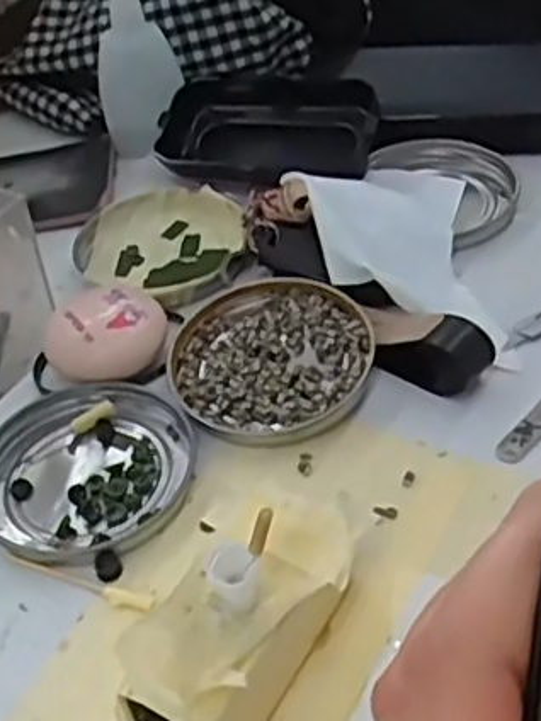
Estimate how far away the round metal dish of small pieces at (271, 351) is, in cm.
38.3
